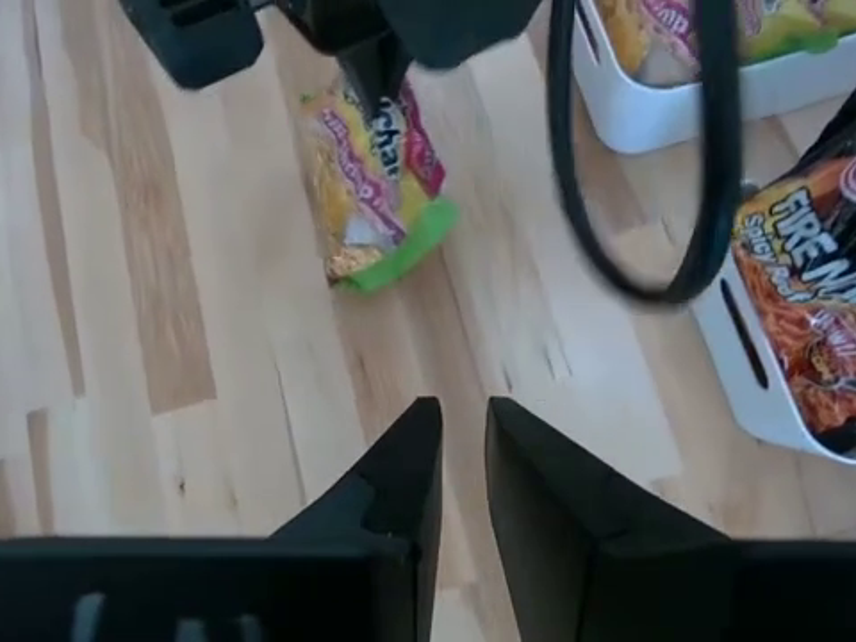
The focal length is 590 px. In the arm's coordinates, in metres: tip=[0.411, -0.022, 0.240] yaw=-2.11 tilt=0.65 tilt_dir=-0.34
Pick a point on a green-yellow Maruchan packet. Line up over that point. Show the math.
Green-yellow Maruchan packet: at (386, 214)
Going straight down, the gripper lands at: (492, 469)
Error right in the image ≈ -0.049 m
Error up in the image ≈ 0.126 m
Image right, in the arm's axes = (cos(yaw), sin(yaw)) = (cos(-2.11), sin(-2.11)) = (-0.513, -0.858)
Image up, in the arm's axes = (-sin(yaw), cos(yaw)) = (0.858, -0.513)
Move = error right × image right + error up × image up = -0.049 × (-0.513, -0.858) + 0.126 × (0.858, -0.513) = (0.133, -0.023) m
Target = tip + move = (0.411, -0.022) + (0.133, -0.023) = (0.544, -0.045) m
Distance to move = √(0.133² + (-0.023)²) = 0.135 m
Lined up to begin with (within 0.02 m)? 0.135 ≥ 0.02, so no
